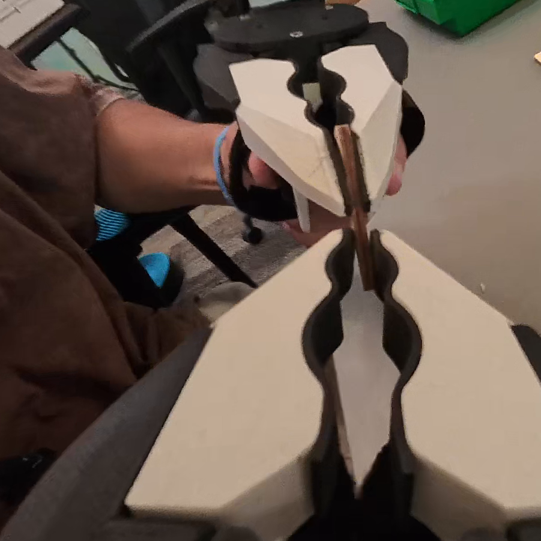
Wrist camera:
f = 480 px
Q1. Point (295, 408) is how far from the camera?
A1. 78 millimeters.

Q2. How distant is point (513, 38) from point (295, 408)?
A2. 494 millimeters.

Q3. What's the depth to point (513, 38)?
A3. 437 millimeters.

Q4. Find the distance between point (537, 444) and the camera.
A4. 65 millimeters.

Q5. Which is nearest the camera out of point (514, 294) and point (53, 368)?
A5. Point (514, 294).

